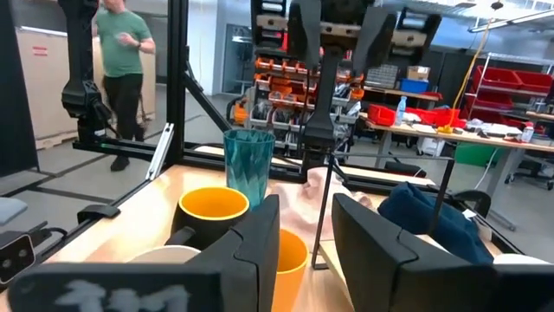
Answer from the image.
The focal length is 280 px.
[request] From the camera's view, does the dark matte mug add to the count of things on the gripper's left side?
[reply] yes
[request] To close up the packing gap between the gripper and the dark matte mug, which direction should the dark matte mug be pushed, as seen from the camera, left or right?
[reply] right
